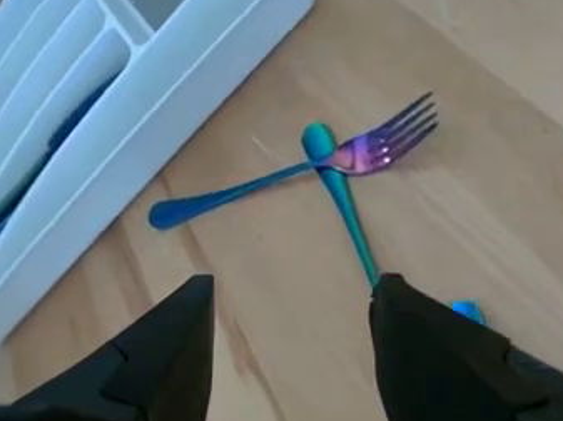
Question: How much does the wrist need to advance for the fingertips to be even with the fork near (348, 156)?
1: 8.9 centimetres
2: 19.0 centimetres
Answer: 2: 19.0 centimetres

Question: Which direction and how far sideways to align the fingertips with the fork near (348, 156)?
1: 4.8 centimetres to the right
2: 4.8 centimetres to the left
Answer: 1: 4.8 centimetres to the right

